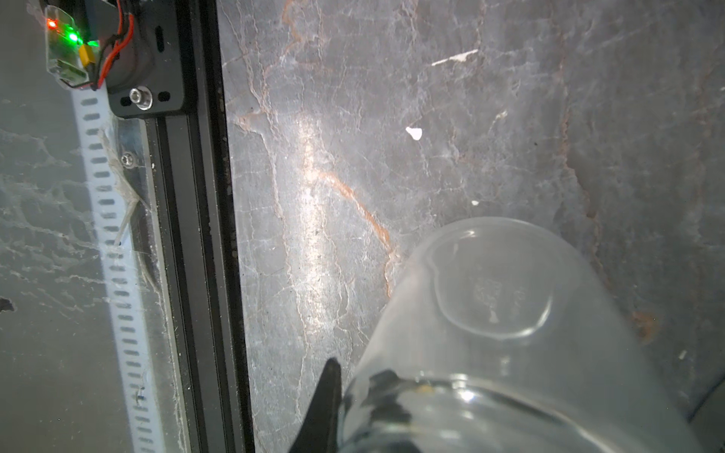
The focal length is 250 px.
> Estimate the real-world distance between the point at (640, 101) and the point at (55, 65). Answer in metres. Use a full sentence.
Going straight from the point at (640, 101) to the point at (55, 65) covers 0.369 metres.
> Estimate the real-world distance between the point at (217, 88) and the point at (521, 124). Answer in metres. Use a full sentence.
Going straight from the point at (217, 88) to the point at (521, 124) covers 0.207 metres.
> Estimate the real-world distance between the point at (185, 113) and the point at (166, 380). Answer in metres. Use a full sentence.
Going straight from the point at (185, 113) to the point at (166, 380) covers 0.222 metres.
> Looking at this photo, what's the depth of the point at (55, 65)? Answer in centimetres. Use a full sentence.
From the lens, the point at (55, 65) is about 17.8 centimetres away.
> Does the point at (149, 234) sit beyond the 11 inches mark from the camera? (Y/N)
N
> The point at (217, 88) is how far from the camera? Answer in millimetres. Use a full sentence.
The range from the camera to the point at (217, 88) is 187 millimetres.
